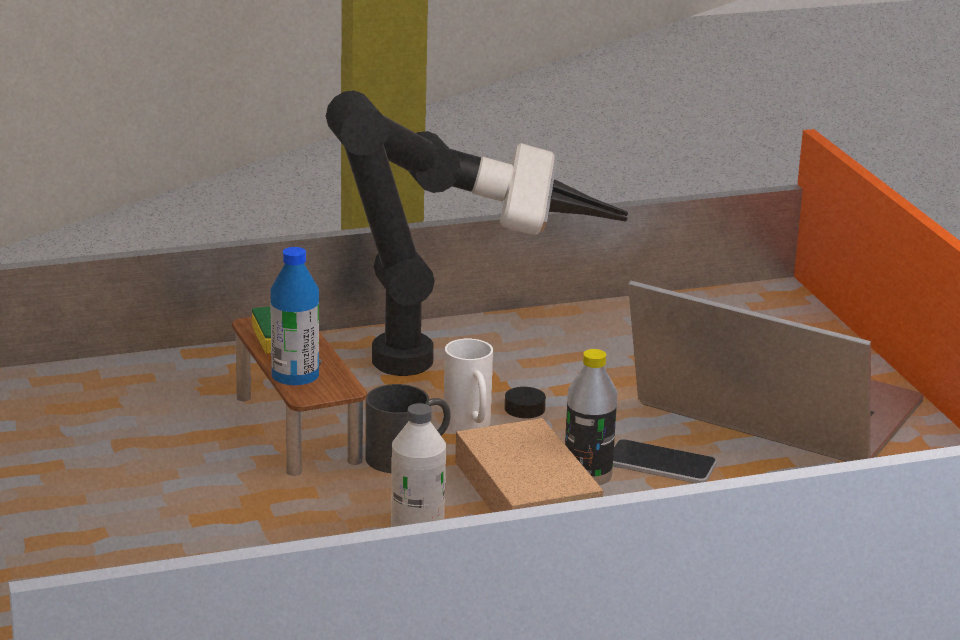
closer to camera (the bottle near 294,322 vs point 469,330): The bottle near 294,322
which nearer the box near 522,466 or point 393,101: The box near 522,466
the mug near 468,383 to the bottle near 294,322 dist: 0.28 metres
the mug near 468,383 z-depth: 2.92 metres
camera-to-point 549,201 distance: 3.13 metres
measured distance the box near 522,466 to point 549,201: 0.51 metres
